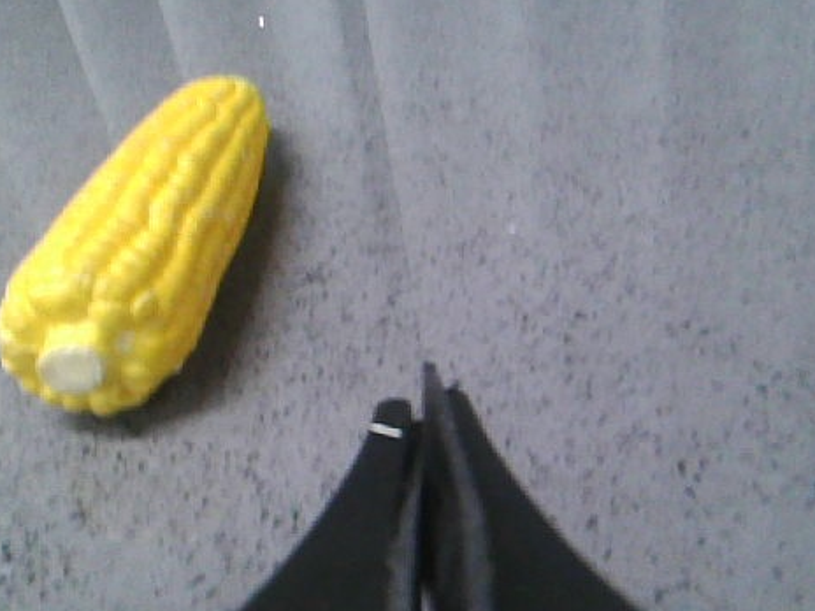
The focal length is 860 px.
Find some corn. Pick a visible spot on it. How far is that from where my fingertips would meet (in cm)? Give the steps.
Where the fingertips would meet: pixel (432, 462), depth ≈ 11.7 cm
Corn: pixel (102, 315), depth ≈ 20.9 cm
Forward = object depth - fingertip depth = 20.9 - 11.7 = 9.2 cm
Right of the fingertips ≈ -7.7 cm
Down from the fingertips ≈ -1.0 cm
Straight-line distance = √(forward² + right² + down²) = √(9.2² + (-7.7)² + (-1.0)²) = 12.0 cm
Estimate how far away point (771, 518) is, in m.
0.179
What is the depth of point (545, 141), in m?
0.340
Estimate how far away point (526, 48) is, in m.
0.433
